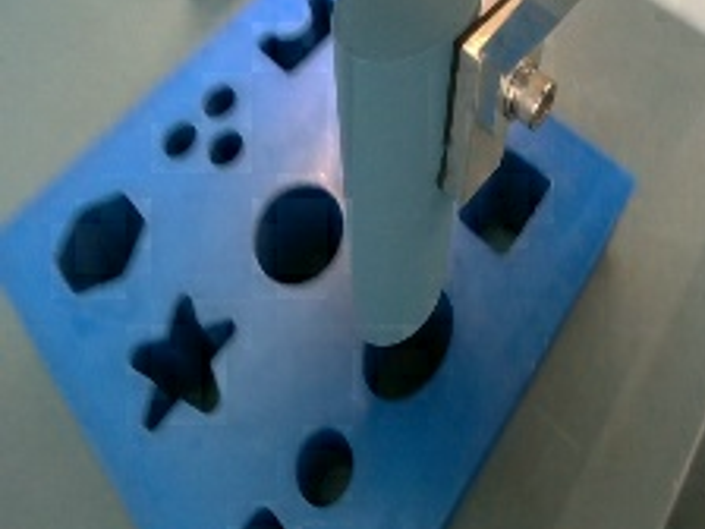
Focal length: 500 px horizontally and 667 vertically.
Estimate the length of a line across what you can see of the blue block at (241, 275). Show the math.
Real size ~ 23.3 cm
Edge pixels: (80, 161), (485, 449)
Apparent size = sqrt((485 - 80)**2 + (449 - 161)**2) = 497 px
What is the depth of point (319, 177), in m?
0.25
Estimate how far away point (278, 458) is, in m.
0.20
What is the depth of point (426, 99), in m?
0.12
